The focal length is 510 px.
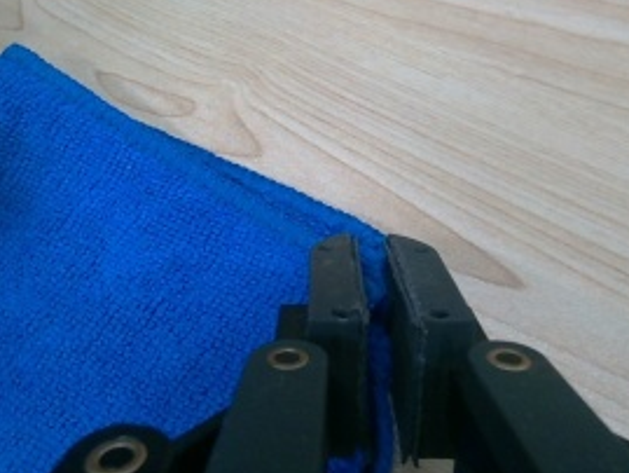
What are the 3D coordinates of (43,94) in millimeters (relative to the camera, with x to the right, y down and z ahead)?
(-70, -37, 133)

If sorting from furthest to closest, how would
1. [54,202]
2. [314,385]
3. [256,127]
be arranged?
[256,127], [54,202], [314,385]

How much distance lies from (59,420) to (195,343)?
1.06 inches

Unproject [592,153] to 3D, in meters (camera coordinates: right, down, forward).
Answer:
(0.068, -0.020, 0.122)

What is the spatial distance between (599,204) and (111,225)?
11.0 centimetres

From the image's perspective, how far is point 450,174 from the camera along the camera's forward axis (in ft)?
0.410

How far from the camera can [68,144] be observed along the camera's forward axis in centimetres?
12.4

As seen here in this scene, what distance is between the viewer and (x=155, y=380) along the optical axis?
9.1cm

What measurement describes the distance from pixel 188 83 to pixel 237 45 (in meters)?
0.019

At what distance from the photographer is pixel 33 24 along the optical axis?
0.168m

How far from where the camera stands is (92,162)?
12.0 centimetres

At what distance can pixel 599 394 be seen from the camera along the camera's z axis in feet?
0.328

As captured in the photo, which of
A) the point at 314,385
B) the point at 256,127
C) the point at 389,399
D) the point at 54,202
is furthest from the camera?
the point at 256,127

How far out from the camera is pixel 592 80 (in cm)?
13.1

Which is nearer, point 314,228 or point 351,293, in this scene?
point 351,293

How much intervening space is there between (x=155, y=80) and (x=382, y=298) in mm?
101

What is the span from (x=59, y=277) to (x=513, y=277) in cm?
9.6

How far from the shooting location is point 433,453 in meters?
0.074

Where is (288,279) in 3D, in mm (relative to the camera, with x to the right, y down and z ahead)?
(-5, 8, 96)

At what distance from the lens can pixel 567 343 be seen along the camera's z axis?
105 millimetres

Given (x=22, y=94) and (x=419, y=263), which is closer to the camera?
(x=419, y=263)

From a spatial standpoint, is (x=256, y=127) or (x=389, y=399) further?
(x=256, y=127)

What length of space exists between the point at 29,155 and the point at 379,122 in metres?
0.087
